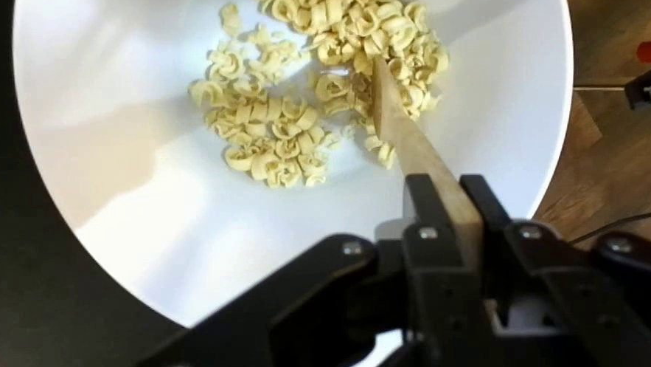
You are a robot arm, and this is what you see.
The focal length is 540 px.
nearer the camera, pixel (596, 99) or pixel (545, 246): Pixel (545, 246)
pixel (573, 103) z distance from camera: 1.30 metres
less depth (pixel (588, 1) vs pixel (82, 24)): Pixel (82, 24)
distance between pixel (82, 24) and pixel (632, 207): 1.49 metres
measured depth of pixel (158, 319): 0.46 metres
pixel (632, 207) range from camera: 1.39 metres
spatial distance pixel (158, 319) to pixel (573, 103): 1.17 metres
